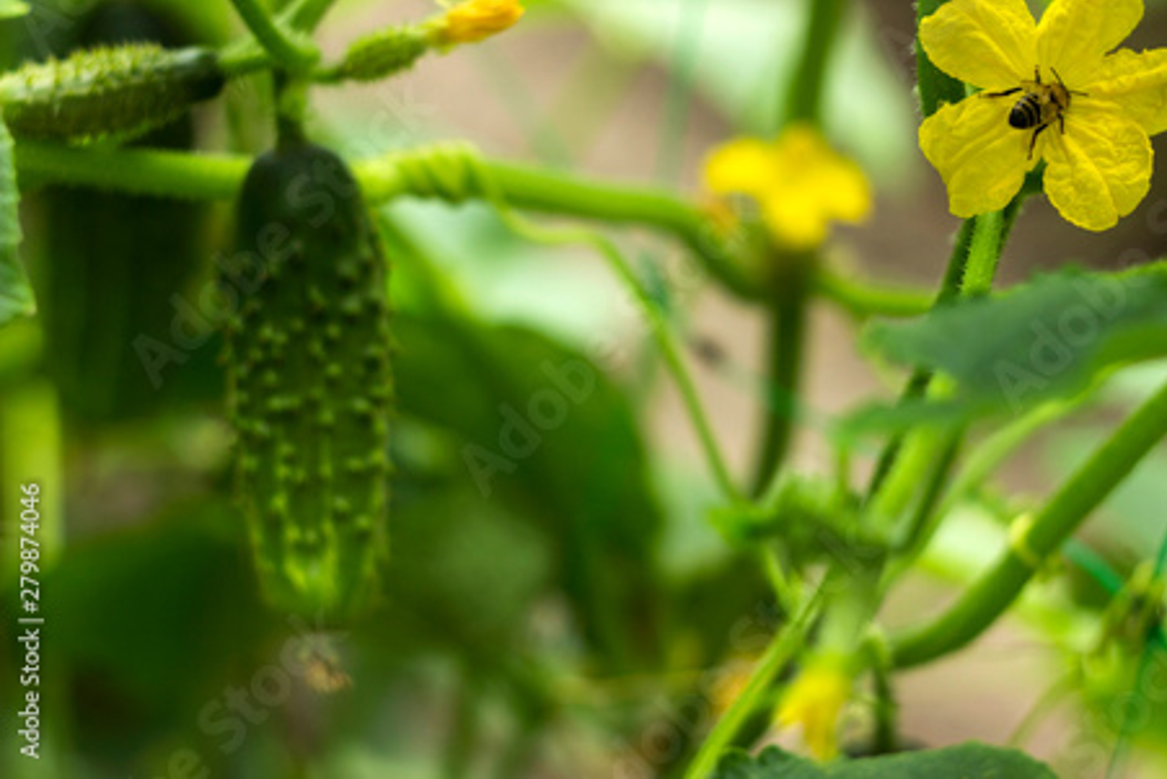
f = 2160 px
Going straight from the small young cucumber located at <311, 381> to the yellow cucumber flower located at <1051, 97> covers 14.5 centimetres.
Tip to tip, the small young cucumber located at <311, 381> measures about 8.9 centimetres.
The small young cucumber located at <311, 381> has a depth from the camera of 40.2 centimetres.
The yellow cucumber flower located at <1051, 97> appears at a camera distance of 35.5 centimetres.
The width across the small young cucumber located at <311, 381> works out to 2.9 centimetres.
